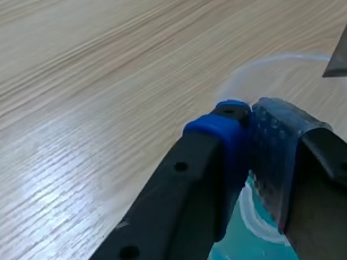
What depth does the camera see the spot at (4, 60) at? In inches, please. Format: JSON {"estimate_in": 11.6}
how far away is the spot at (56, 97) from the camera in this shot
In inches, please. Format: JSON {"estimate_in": 10.9}
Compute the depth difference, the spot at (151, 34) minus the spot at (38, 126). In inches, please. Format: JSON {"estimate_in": 2.7}
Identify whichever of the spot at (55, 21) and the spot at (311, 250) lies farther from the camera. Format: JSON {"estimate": "spot at (55, 21)"}
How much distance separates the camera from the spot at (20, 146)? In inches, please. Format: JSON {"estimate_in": 9.9}
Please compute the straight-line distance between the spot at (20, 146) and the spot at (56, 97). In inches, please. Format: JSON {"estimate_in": 1.6}
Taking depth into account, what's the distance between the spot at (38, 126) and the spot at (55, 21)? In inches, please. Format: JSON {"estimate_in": 4.0}
